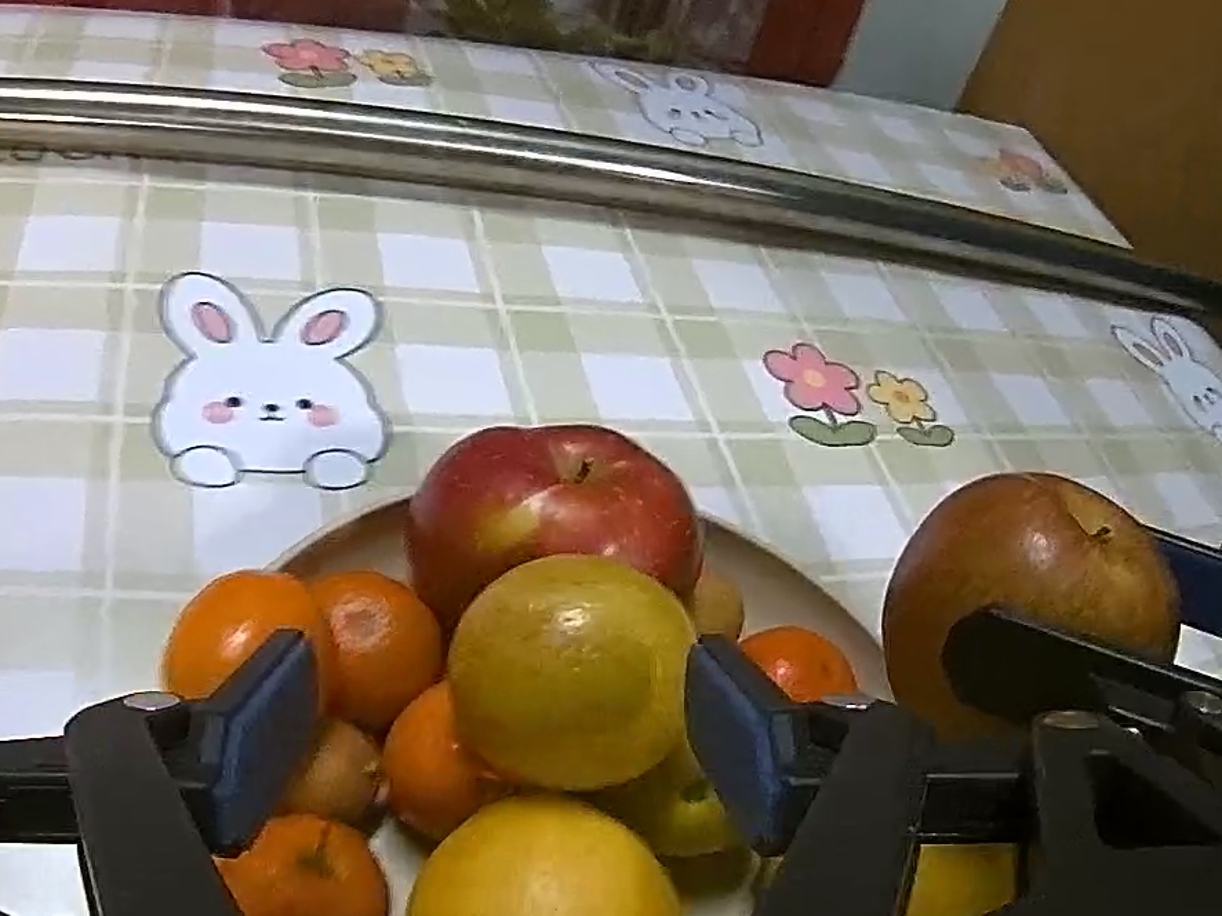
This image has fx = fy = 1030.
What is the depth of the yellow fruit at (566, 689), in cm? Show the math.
Actual span ≈ 4.4 cm
Opposite edges: (555, 791), (581, 554)
Apparent span = √((581 − 555)² + (791 − 554)²) = 238 px
Depth = focal length × actual span / apparent span = 1030 × 4.4 / 238 = 19.0 cm
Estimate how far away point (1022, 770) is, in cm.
8.6
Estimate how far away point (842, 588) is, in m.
0.30
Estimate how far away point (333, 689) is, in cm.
20.6
